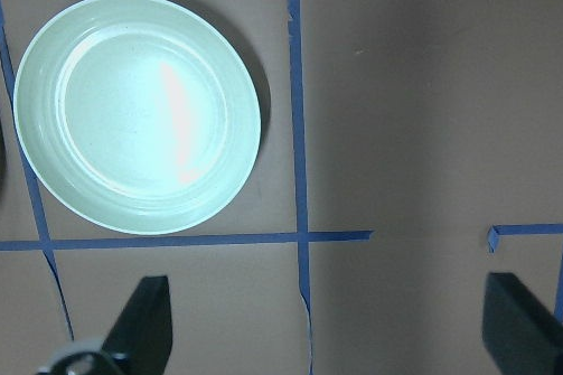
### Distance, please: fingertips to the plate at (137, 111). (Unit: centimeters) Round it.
32

